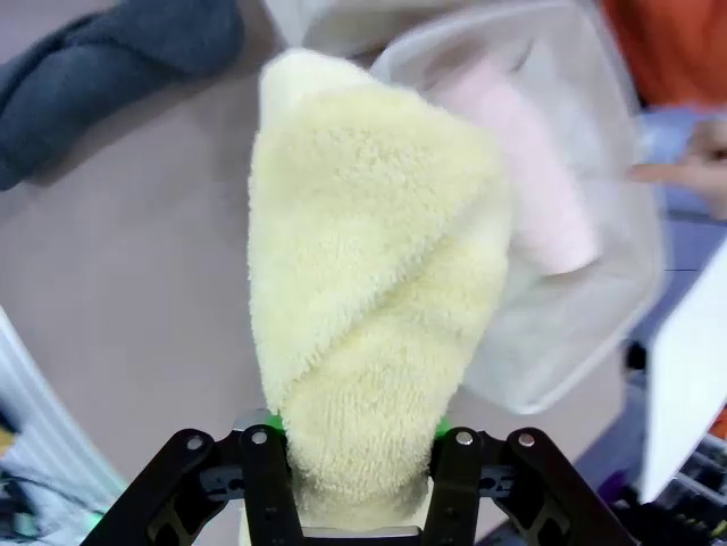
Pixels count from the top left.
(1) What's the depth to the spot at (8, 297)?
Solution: Close to 24.8 cm.
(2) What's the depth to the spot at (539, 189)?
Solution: Close to 32.3 cm.
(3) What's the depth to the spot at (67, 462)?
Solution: Close to 41.3 cm.
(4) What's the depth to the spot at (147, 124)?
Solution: Close to 27.1 cm.
